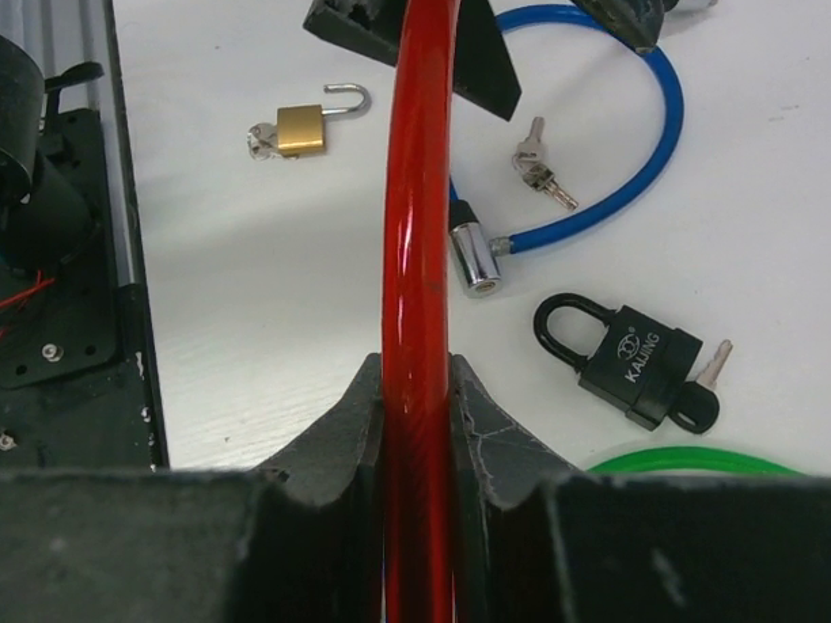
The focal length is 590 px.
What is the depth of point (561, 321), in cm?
35.3
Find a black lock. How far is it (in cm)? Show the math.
Position in the image: (634, 372)
Endpoints: (542, 303), (716, 411)
Span in the image = sqrt((716 - 542)^2 + (411 - 303)^2) = 205 px
Real span: about 11.3 cm
Distance = focal length * real span / span in the image = 590 * 11.3 / 205 = 32.5 cm
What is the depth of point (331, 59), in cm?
44.2
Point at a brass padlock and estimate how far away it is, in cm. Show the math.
Position in the image: (291, 140)
Endpoints: (252, 154), (369, 95)
Span in the image = sqrt((369 - 252)^2 + (154 - 95)^2) = 131 px
Real span: about 9.4 cm
Distance = focal length * real span / span in the image = 590 * 9.4 / 131 = 42.3 cm
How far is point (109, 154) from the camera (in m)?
0.41
